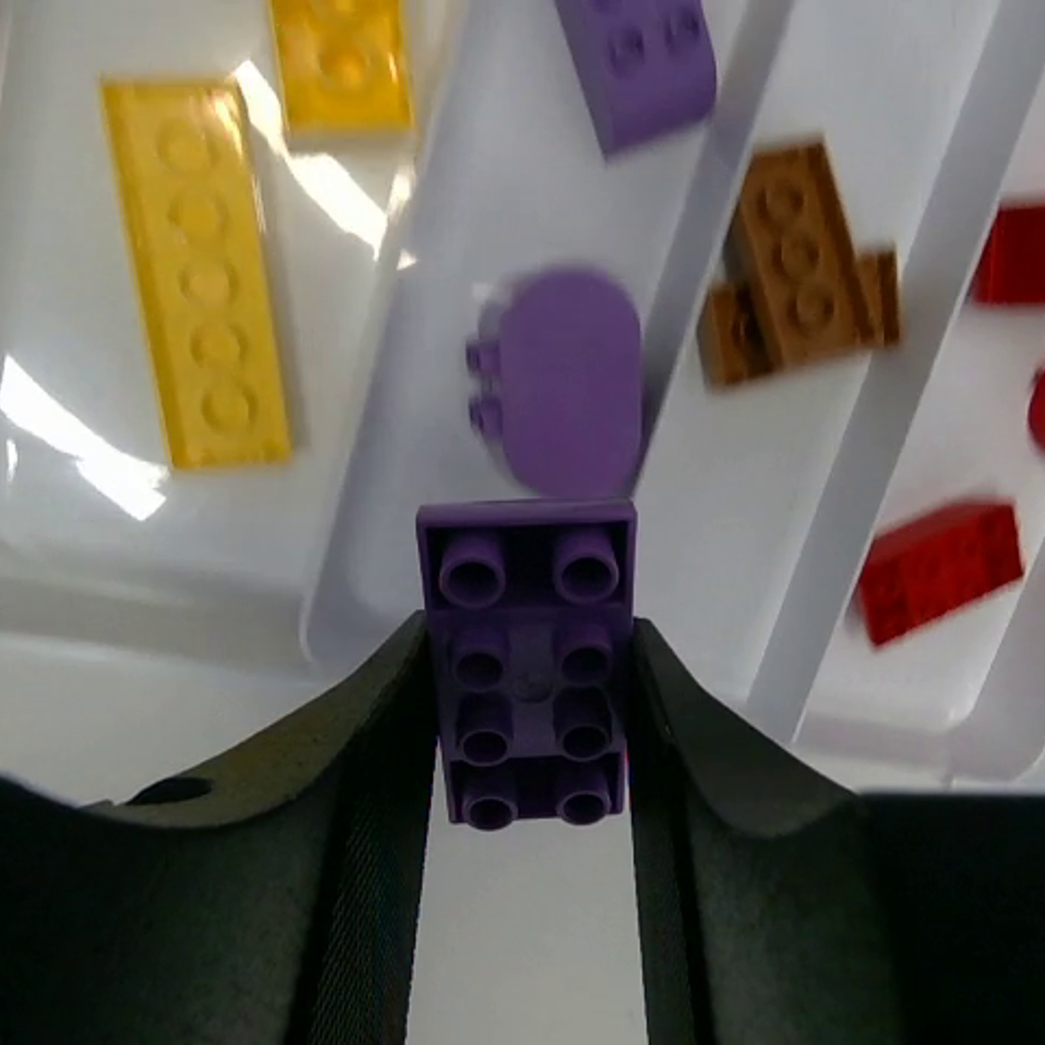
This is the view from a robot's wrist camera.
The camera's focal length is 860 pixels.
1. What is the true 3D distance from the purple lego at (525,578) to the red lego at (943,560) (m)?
0.207 metres
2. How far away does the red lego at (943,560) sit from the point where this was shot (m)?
0.288 metres
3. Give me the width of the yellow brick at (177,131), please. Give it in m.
0.030 metres
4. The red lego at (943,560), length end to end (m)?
0.062 metres
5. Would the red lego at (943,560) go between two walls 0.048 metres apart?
yes
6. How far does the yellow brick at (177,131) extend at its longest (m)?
0.094 metres
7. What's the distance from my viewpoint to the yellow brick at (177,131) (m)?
0.205 metres
